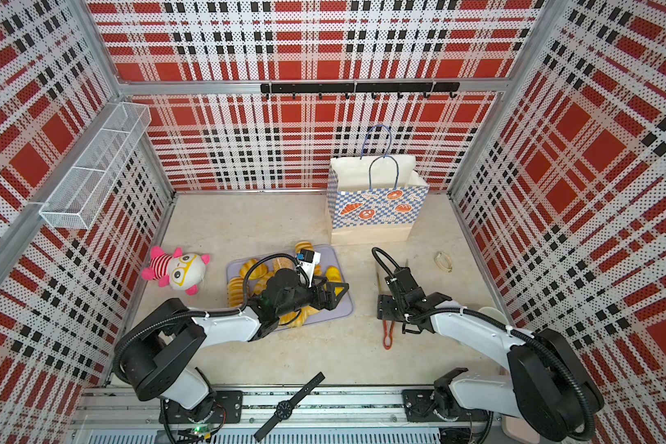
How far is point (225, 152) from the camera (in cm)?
113.4
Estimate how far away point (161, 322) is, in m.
0.471
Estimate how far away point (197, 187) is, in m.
1.272
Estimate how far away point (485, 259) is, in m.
1.071
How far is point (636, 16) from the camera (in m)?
0.592
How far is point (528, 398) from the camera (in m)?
0.436
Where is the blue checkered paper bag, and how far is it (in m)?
(374, 195), 0.888 m
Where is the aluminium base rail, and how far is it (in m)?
(335, 422), 0.734 m
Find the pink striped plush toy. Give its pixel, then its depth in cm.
(179, 270), 91.7 cm
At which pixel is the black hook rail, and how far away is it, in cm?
(319, 88), 89.1 cm
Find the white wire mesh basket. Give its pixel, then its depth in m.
(75, 202), 0.692 m
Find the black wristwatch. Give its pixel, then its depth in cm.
(284, 409), 74.0 cm
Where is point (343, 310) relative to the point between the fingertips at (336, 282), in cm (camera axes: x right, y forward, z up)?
3.2, 8.6, -10.2
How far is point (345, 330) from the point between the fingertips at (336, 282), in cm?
16.3
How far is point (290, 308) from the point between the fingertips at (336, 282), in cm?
16.6
